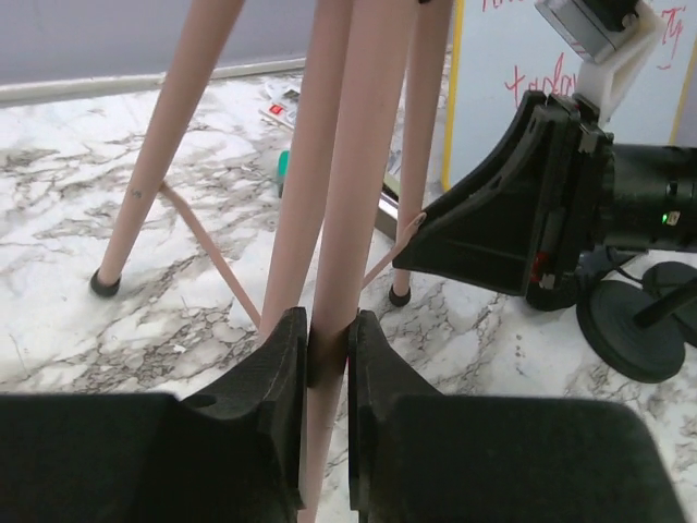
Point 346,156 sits 10.1 cm from the camera.
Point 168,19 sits 46.3 cm from the camera.
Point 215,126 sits 46.3 cm from the camera.
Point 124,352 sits 30.3 cm from the camera.
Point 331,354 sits 12.8 cm from the camera.
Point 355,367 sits 9.5 cm from the camera.
